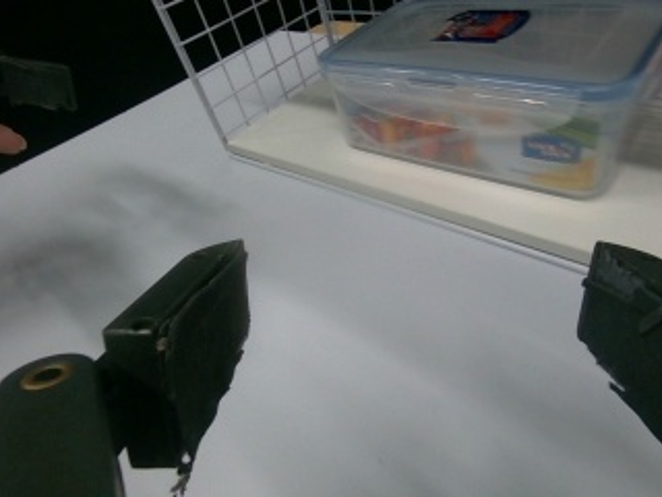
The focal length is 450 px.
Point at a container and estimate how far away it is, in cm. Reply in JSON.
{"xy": [491, 90], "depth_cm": 22.3}
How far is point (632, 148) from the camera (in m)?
0.270
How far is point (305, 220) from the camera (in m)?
0.305
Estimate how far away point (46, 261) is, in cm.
32.9
